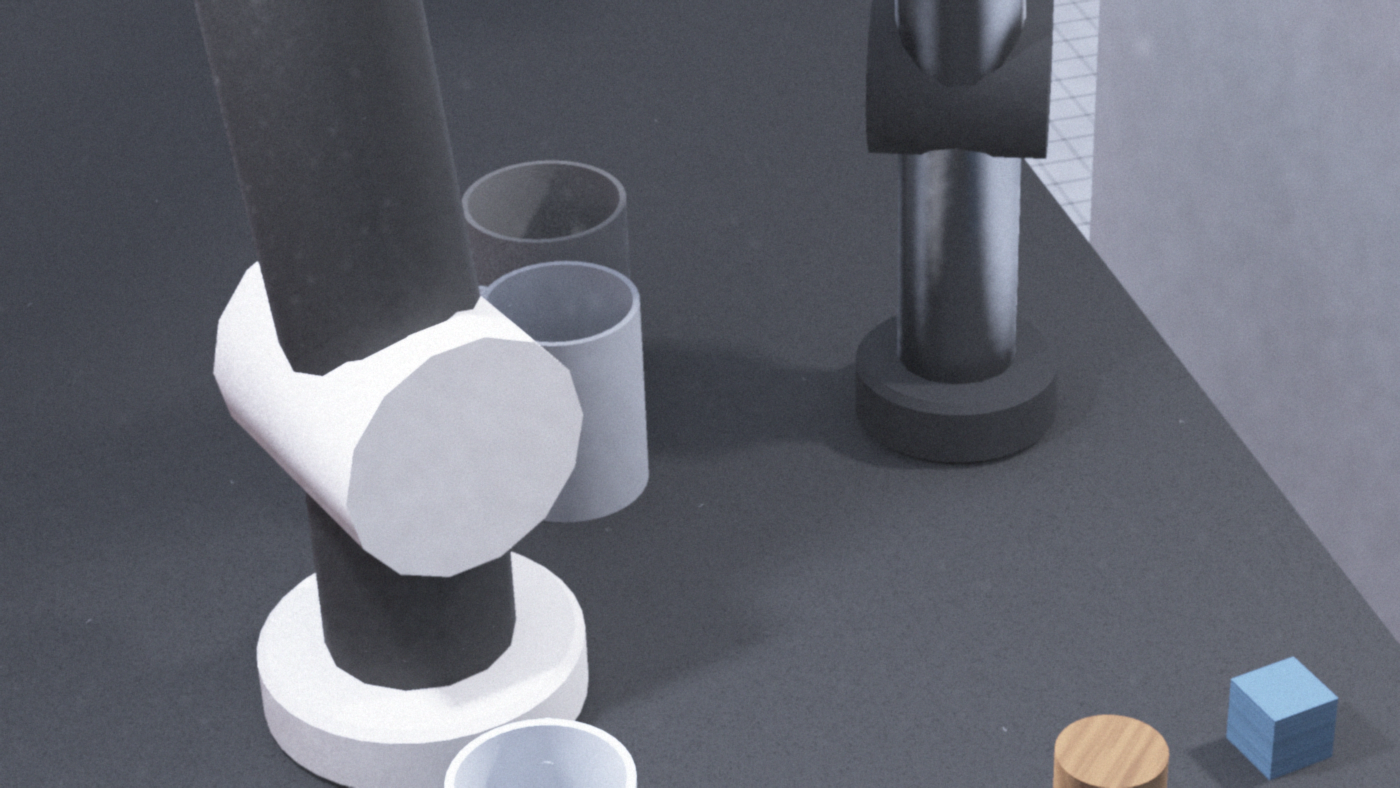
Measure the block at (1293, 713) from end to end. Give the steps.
Actual span ≈ 5.1 cm
Opposite edges: (1227, 737), (1337, 698)
Apparent span = √((1337 - 1227)² + (737 - 698)²) = 117 px
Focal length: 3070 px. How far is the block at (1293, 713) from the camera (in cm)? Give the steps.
Distance from the camera = focal length · actual span / apparent span = 3070 · 5.1 / 117 = 133.8 cm
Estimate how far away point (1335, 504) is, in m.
2.122
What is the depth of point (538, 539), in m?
1.434
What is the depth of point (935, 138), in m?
1.391
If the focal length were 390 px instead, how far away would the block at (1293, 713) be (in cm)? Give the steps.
Distance from the camera = focal length · actual span / apparent span = 390 · 5.1 / 117 = 17.0 cm
